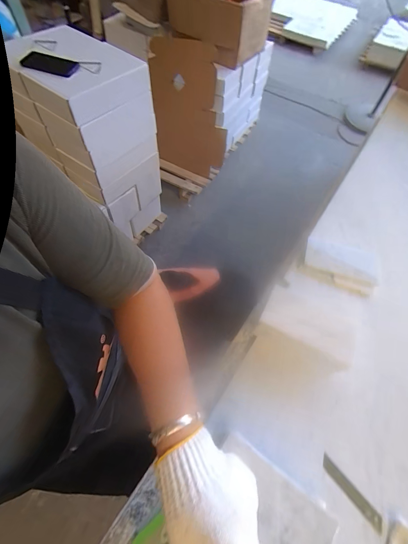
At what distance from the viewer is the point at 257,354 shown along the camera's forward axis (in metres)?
0.483

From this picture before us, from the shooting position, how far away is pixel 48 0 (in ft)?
6.266

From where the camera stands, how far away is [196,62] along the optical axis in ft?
4.105

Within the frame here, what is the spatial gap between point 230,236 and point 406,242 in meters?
0.988

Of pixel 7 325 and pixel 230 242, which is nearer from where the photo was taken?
pixel 7 325

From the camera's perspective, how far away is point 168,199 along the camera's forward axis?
5.675ft

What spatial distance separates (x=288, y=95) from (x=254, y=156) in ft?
2.222

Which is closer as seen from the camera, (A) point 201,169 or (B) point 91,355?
(B) point 91,355

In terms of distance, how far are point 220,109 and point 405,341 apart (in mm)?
1357

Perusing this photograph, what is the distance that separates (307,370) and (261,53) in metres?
1.632

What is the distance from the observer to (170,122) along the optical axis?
59.53 inches

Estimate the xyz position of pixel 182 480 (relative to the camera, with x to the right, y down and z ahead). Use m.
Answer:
(-0.019, 0.186, 0.242)

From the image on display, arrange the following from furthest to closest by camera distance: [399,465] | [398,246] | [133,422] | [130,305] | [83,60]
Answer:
1. [83,60]
2. [398,246]
3. [133,422]
4. [399,465]
5. [130,305]

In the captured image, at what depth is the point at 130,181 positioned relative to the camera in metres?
1.070

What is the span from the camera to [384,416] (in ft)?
1.458

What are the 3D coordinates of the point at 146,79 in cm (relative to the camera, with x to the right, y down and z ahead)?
(-18.2, -61.4, 86.5)

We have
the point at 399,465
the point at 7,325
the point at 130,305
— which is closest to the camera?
the point at 7,325

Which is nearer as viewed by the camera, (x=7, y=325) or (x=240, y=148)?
(x=7, y=325)

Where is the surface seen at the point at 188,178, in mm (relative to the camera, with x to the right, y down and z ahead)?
(-92, -557, 1617)

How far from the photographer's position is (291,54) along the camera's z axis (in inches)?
88.13

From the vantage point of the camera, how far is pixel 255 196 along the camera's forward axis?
1769mm

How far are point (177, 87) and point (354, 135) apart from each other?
1.463m

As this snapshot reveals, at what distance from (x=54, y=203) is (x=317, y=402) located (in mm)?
460
